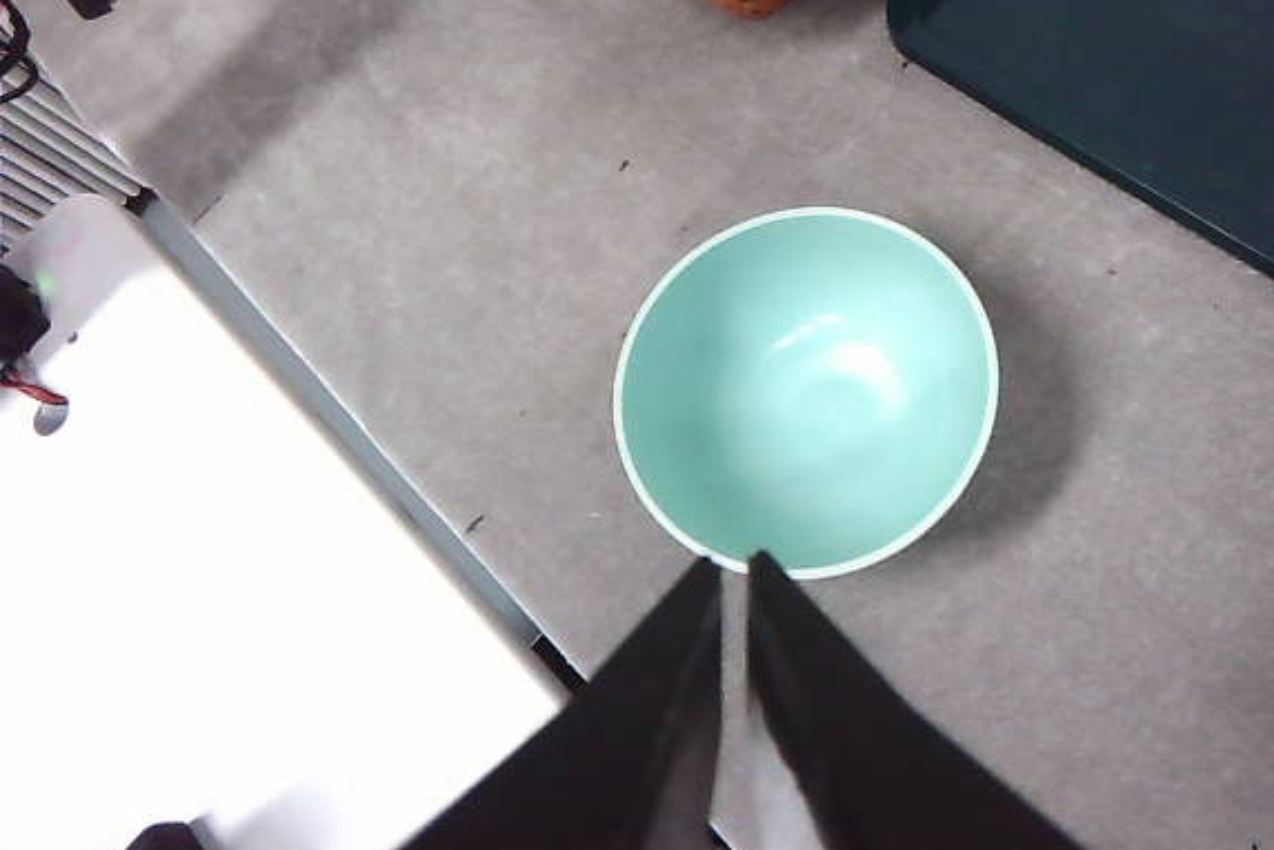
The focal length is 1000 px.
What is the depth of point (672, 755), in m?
0.083
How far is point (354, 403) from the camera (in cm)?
41.4
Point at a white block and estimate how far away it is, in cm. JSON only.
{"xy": [198, 570], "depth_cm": 40.6}
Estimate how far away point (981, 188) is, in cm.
37.2
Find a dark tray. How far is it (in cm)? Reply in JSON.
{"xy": [1201, 36], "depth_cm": 36.5}
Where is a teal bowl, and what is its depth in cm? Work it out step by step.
Pixel: (808, 388)
Endpoints: (618, 362), (994, 419)
Span in the image = sqrt((994 - 618)**2 + (419 - 362)**2) = 380 px
Actual span ~ 12.4 cm
Depth = focal length * actual span / span in the image = 1000 * 12.4 / 380 = 32.6 cm
